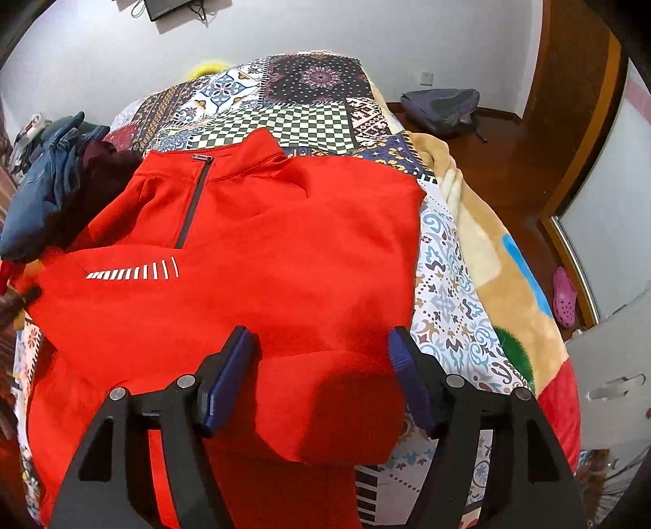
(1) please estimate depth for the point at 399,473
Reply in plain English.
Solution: It's roughly 3.3 inches from the lens.
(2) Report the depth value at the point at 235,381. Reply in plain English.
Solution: Estimated at 3.3 inches.
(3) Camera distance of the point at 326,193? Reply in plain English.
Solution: Looks like 7.7 inches.
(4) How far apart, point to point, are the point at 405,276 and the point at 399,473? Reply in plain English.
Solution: 4.1 inches
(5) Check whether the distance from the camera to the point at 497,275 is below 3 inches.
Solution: No
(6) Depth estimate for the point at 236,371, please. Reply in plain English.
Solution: Somewhere near 3.4 inches.
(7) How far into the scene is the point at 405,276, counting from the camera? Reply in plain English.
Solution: Its depth is about 5.3 inches.
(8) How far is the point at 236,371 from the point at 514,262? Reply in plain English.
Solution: ~9.7 inches
